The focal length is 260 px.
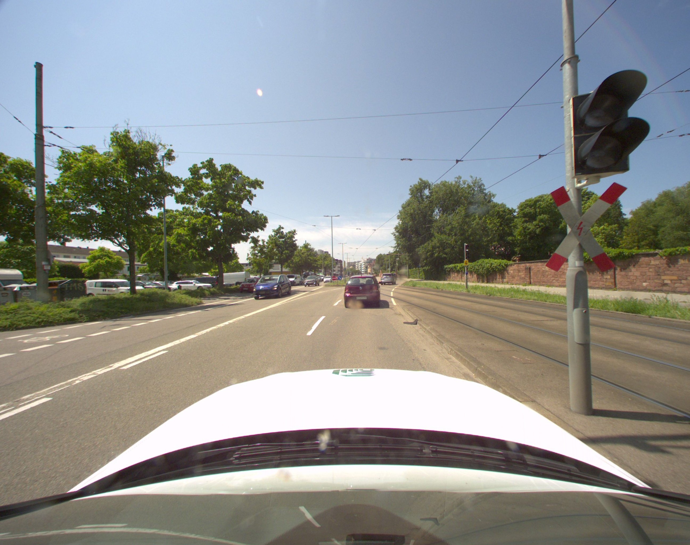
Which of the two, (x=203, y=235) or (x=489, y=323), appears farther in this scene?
(x=203, y=235)

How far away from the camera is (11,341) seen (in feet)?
23.3

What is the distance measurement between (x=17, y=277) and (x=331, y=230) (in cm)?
3244

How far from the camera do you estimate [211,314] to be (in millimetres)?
10786

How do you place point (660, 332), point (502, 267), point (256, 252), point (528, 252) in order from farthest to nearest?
point (528, 252), point (256, 252), point (502, 267), point (660, 332)

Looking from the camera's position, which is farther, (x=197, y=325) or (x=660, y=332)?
(x=197, y=325)

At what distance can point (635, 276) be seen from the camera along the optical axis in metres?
13.3

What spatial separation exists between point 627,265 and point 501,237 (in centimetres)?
5812

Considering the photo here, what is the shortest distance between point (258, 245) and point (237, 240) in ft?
33.7

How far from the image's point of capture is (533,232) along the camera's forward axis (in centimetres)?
6524

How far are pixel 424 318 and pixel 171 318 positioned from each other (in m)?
9.61

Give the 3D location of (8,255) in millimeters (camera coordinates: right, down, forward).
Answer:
(-37366, -1678, 28234)

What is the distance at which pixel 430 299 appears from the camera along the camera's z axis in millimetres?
14201

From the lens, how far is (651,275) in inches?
498

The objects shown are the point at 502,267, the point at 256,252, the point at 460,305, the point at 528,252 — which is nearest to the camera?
the point at 460,305

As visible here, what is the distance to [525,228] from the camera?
6913cm

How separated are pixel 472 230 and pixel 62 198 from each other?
150ft

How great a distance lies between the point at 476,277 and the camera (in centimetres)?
3101

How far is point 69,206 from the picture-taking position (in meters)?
11.3

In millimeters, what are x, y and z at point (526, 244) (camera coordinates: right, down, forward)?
(45894, -6665, 67108)

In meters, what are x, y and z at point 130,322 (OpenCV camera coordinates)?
(-8.03, 1.87, 9.47)

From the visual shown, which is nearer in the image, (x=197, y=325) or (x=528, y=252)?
(x=197, y=325)

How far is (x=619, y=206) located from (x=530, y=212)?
18897 mm
